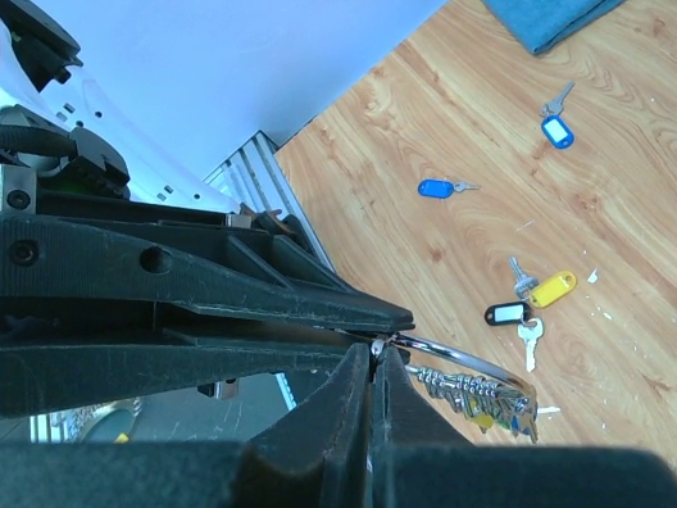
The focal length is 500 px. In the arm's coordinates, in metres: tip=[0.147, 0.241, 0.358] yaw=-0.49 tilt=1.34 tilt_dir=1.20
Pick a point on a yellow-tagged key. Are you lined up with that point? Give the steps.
Yellow-tagged key: at (550, 289)
Spot straight below the gripper: (561, 470)
Offset right in the image ≈ 0.014 m, after correcting for the viewing angle (in raw pixels, the point is left of the landing spot)
Offset up in the image ≈ 0.169 m
Image right, in the arm's axes = (cos(yaw), sin(yaw)) = (cos(-0.49), sin(-0.49)) = (0.882, -0.471)
Image up, in the arm's axes = (-sin(yaw), cos(yaw)) = (0.471, 0.882)
Move = offset right × image right + offset up × image up = 0.014 × (0.882, -0.471) + 0.169 × (0.471, 0.882) = (0.092, 0.142) m
Target = tip + move = (0.147, 0.241) + (0.092, 0.142) = (0.239, 0.383) m
Length of the move = √(0.092² + 0.142²) = 0.169 m
Lined up (within 0.02 m)? 0.169 ≥ 0.02, so no
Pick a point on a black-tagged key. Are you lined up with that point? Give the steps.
Black-tagged key: at (508, 313)
Spot straight below the gripper: (561, 470)
Offset right in the image ≈ -0.030 m
Offset up in the image ≈ 0.150 m
Image right, in the arm's axes = (cos(yaw), sin(yaw)) = (cos(-0.49), sin(-0.49)) = (0.882, -0.471)
Image up, in the arm's axes = (-sin(yaw), cos(yaw)) = (0.471, 0.882)
Move = offset right × image right + offset up × image up = -0.030 × (0.882, -0.471) + 0.150 × (0.471, 0.882) = (0.044, 0.146) m
Target = tip + move = (0.147, 0.241) + (0.044, 0.146) = (0.191, 0.387) m
Length of the move = √(0.044² + 0.146²) = 0.152 m
Lined up (within 0.02 m)? 0.152 ≥ 0.02, so no
